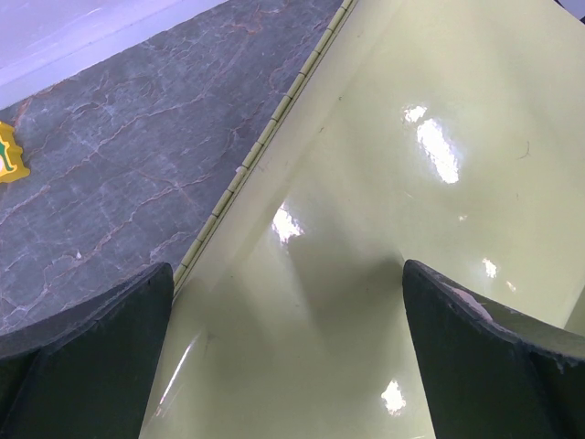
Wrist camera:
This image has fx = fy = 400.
How far from the camera would you say the spot at x=99, y=367 is? Give it in centimetres. -> 9.0 cm
I want to know how far the spot at x=193, y=48 is from the camera. Give it in centimetres. -> 36.0 cm
Estimate how far from the lens the spot at x=495, y=163 is. Give it in centimetres. -> 15.8 cm
Give the depth of the spot at x=332, y=334 relative to the camera. Give it in centimetres. -> 14.6 cm
How far would I have to move to get from the spot at x=495, y=163 to the spot at x=429, y=249 in a straight line? Give it in centimetres. -> 4.5 cm
Give the depth of the spot at x=429, y=249 relative to the camera. Give it in centimetres. -> 15.3 cm
